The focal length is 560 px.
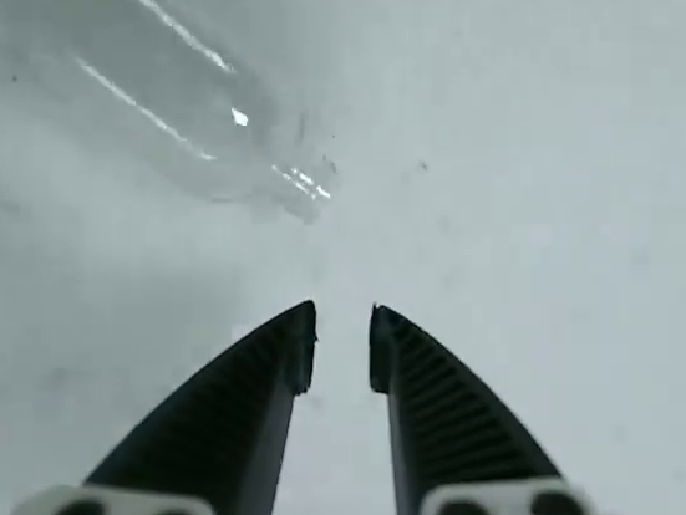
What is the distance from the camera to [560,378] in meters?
0.219

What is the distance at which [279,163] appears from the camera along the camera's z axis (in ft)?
0.585

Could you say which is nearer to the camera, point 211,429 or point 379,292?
point 211,429

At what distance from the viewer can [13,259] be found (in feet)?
0.608

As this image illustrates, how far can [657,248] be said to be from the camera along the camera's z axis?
0.665 feet

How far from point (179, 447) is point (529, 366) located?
0.524ft

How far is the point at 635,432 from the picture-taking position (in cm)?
23.4

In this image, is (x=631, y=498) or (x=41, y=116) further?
(x=631, y=498)

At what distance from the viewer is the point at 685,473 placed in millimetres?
244

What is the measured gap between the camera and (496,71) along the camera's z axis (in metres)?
0.171

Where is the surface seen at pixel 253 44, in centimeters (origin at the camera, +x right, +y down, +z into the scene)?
(-2.6, -6.1, 16.3)

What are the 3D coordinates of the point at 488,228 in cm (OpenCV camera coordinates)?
(5.0, -1.0, 19.2)

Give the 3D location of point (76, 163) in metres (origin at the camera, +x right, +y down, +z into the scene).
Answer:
(-0.081, -0.029, 0.175)

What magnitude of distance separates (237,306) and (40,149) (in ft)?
0.251

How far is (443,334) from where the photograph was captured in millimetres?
207

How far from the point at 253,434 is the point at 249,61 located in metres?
0.113

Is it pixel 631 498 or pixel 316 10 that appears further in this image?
pixel 631 498

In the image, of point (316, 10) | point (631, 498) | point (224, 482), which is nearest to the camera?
point (224, 482)

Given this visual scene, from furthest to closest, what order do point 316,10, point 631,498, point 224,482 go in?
point 631,498
point 316,10
point 224,482

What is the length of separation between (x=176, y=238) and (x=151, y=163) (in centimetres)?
2.5

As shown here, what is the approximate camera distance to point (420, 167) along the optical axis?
18.1 cm

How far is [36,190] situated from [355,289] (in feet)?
0.345
